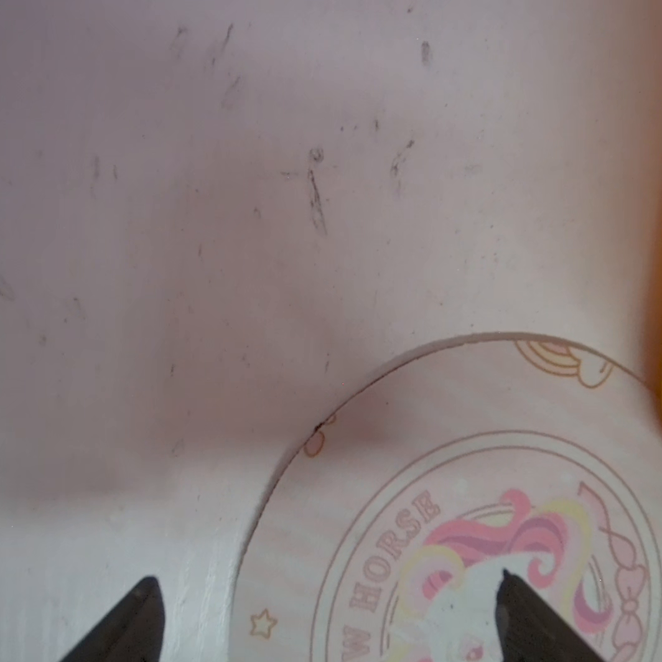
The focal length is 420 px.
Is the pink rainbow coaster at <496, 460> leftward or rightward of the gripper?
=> right
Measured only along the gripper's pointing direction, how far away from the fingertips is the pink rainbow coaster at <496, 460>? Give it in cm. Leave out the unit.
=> 4.6
